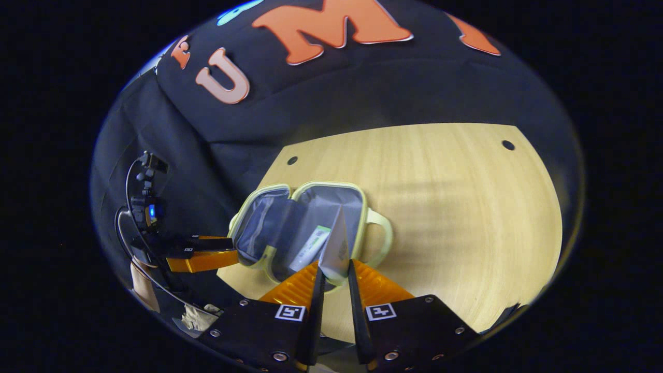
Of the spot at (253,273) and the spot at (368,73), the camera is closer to the spot at (368,73).
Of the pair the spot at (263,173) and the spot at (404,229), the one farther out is the spot at (263,173).
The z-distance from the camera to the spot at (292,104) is 0.520 m.
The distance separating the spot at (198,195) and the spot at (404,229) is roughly 1.188 m.
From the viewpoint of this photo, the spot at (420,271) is 0.274 m away.
